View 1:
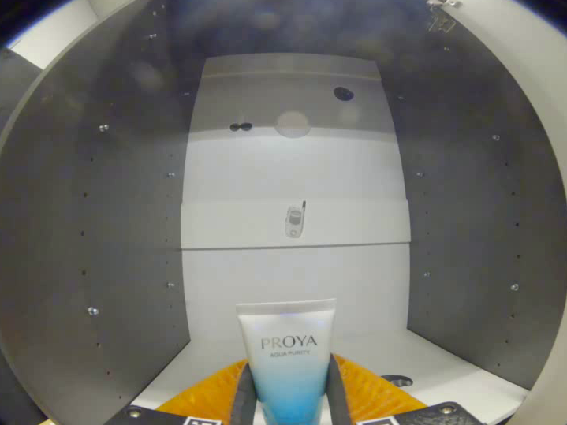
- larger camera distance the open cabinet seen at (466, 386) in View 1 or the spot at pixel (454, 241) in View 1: spot at pixel (454, 241) in View 1
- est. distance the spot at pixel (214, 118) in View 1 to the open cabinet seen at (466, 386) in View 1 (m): 0.575
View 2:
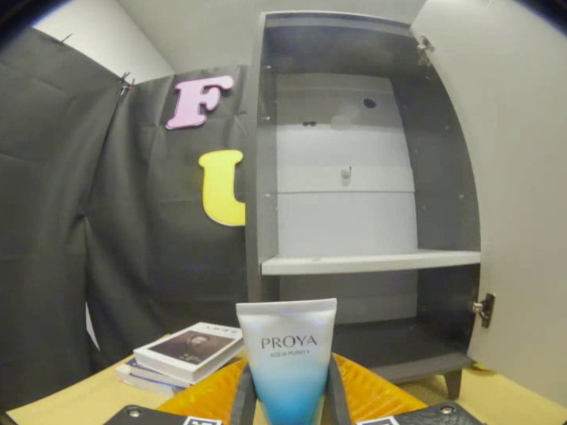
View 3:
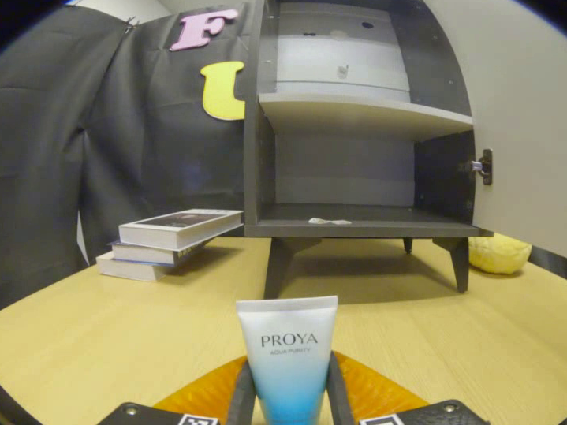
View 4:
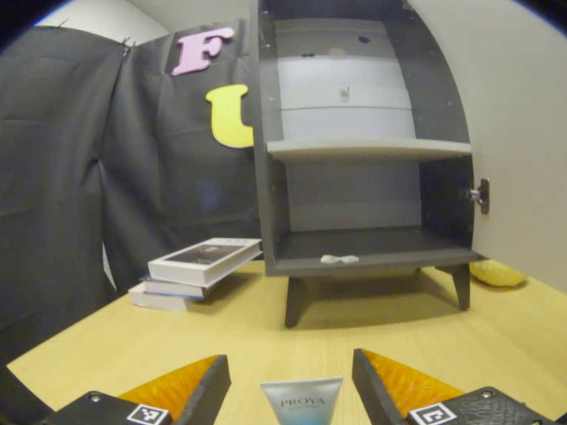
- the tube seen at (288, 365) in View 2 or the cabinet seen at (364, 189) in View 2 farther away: cabinet
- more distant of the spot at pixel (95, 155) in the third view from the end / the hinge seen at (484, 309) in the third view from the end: spot at pixel (95, 155) in the third view from the end
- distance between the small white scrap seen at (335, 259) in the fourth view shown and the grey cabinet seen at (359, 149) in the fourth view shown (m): 0.209
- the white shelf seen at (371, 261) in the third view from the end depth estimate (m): 0.309
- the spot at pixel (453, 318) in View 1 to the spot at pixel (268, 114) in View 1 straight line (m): 0.469
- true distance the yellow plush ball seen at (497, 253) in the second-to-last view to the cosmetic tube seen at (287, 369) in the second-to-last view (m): 0.540
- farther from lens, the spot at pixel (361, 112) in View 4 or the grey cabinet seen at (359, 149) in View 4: spot at pixel (361, 112) in View 4
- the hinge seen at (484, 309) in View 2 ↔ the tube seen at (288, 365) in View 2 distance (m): 0.363
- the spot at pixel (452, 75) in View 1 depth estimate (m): 0.223
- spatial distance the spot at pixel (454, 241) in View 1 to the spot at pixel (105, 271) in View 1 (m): 0.381
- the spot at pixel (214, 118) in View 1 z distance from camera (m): 0.423
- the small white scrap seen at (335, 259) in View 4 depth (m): 0.403
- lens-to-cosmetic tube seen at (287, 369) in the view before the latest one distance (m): 0.105
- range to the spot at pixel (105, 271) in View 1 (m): 0.175
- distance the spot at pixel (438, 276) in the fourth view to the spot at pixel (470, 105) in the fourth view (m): 0.484
